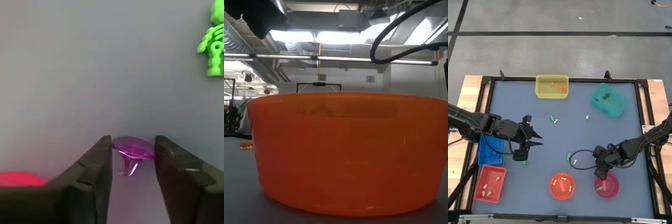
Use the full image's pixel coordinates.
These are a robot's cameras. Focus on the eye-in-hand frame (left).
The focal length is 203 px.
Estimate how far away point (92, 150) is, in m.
0.083
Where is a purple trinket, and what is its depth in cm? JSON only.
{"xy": [132, 152], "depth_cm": 10.2}
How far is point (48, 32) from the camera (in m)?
0.111
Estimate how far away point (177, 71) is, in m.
0.098
